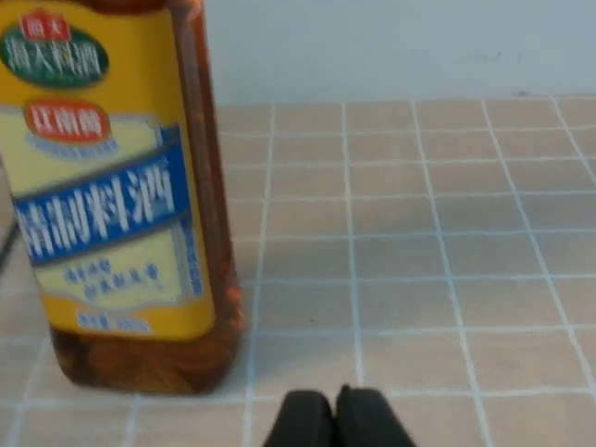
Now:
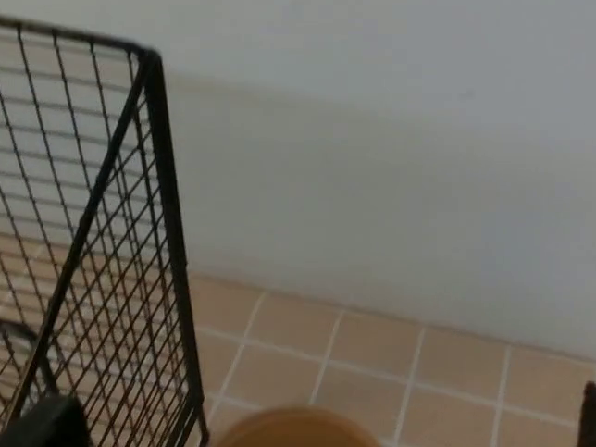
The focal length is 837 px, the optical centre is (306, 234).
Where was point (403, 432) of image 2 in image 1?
hidden
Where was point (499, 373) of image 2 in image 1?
[269, 126]
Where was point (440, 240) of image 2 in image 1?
hidden
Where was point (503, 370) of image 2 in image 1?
[273, 124]
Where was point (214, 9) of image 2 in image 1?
out of view
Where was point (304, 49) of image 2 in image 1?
out of view
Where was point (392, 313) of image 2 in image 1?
hidden
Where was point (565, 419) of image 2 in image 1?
[323, 135]
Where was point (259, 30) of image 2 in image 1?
out of view
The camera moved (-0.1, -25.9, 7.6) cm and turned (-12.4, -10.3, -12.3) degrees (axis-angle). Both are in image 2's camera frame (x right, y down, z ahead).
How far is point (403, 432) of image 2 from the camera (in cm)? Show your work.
In image 1: hidden, so can't triangulate
Estimated depth ≈ 42.7 cm
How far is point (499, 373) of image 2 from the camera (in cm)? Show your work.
In image 1: (269, 126)
Lens distortion: small
With the camera's turn undone = (269, 126) rotated by (12.4, 10.3, 12.3) degrees = (468, -57)
Parallax in y = -57 − 373 = -430 px
Pixels from centre = -57 − 234 = -291 px
Depth = (focal length × move down − pixels from centre × move ahead) / parallax = (837 × (-25.9) − (-291) × 7.6) / (-430) = (-21678.3 − (-2211.6)) / (-430) = -19466.7 / (-430) = 45.3 cm
